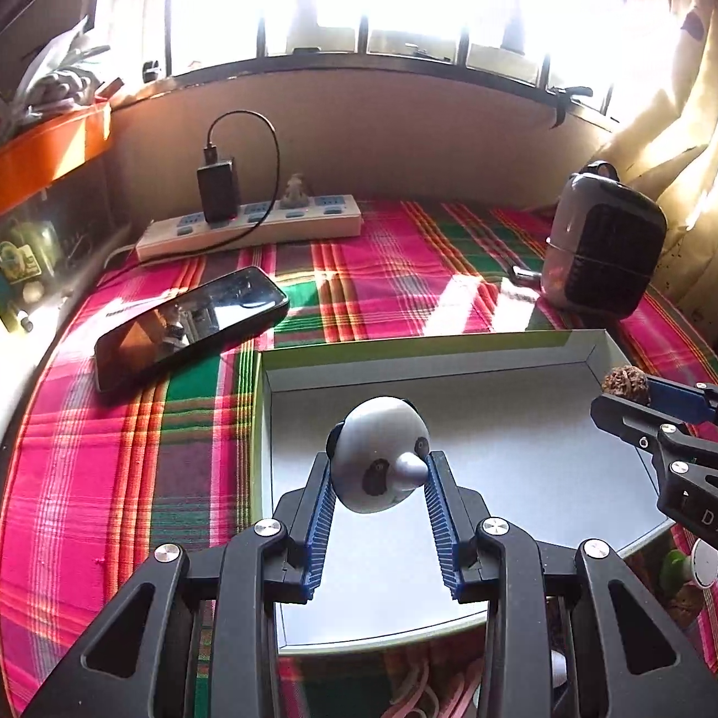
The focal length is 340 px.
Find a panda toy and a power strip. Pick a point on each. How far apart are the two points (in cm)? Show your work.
Panda toy: at (377, 452), depth ≈ 10.4 cm
Power strip: at (334, 215), depth ≈ 32.4 cm
Offset across the image ≈ 19.5 cm
Depth offset = 32.4 - 10.4 = 22.0 cm
Total distance = sqrt(offset across the image^2 + depth offset^2) = sqrt(19.5^2 + 22.0^2) = 29.4 cm
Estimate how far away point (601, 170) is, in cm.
23.1
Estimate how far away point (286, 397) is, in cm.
19.5
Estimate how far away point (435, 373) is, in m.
0.21
